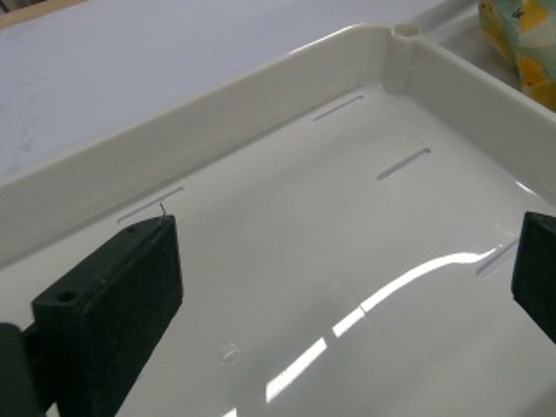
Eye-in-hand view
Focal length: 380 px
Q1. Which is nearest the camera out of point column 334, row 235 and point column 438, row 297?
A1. point column 438, row 297

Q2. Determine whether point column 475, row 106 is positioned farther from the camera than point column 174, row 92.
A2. no

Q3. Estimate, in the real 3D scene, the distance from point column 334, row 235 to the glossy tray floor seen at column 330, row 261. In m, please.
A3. 0.013

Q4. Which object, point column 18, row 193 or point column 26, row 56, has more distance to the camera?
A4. point column 26, row 56

